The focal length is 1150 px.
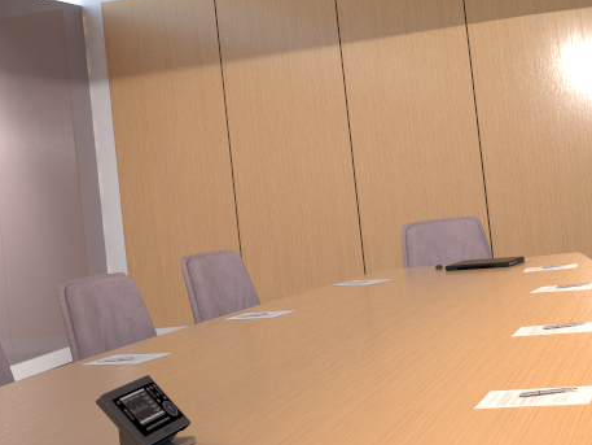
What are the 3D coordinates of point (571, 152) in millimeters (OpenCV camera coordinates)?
(2193, -551, 8993)

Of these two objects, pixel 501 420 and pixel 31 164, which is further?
pixel 31 164

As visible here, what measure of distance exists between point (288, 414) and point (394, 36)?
7.21 meters

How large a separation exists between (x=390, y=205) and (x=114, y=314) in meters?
4.94

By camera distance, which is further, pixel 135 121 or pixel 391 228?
pixel 135 121

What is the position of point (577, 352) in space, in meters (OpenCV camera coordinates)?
(0.69, 0.32, 2.83)

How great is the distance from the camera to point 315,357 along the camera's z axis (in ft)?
10.7

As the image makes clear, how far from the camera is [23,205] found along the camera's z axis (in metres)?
9.25

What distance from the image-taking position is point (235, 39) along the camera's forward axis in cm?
987

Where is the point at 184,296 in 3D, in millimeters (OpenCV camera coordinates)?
(-958, 631, 10177)

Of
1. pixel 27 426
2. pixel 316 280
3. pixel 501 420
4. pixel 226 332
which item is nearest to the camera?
pixel 501 420

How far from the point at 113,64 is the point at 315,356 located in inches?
291

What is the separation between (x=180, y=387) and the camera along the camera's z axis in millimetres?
3043

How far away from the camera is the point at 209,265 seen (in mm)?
5649

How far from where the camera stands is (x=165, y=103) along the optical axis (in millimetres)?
10124

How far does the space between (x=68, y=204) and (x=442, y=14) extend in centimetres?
352

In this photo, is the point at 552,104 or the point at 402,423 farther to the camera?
the point at 552,104

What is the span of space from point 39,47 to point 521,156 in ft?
13.4

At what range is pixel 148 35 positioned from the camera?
33.3 feet

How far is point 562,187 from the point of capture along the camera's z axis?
9038 mm

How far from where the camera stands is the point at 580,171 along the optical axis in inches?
353

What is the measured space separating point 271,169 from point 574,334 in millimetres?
6836

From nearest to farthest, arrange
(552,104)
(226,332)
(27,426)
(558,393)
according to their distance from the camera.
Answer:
1. (558,393)
2. (27,426)
3. (226,332)
4. (552,104)
